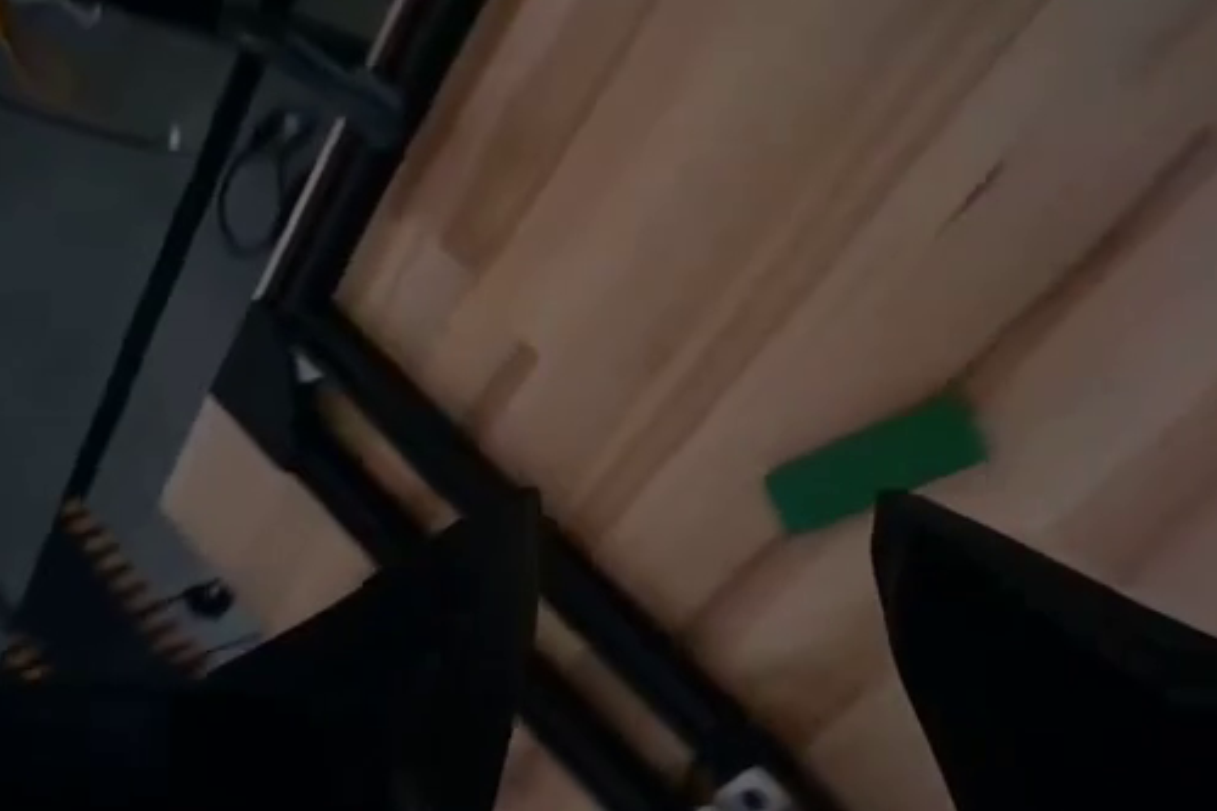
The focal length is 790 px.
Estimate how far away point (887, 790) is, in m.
0.290
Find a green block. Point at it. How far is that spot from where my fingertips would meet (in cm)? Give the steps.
Where the fingertips would meet: at (713, 533), depth ≈ 11.0 cm
Green block: at (875, 459), depth ≈ 26.5 cm
Forward = object depth - fingertip depth = 26.5 - 11.0 = 15.5 cm
Right of the fingertips ≈ 6.9 cm
Down from the fingertips ≈ 0.2 cm
Distance = √(forward² + right² + down²) = √(15.5² + 6.9² + 0.2²) = 17.0 cm
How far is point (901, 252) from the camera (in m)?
0.264
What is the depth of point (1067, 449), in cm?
25.2
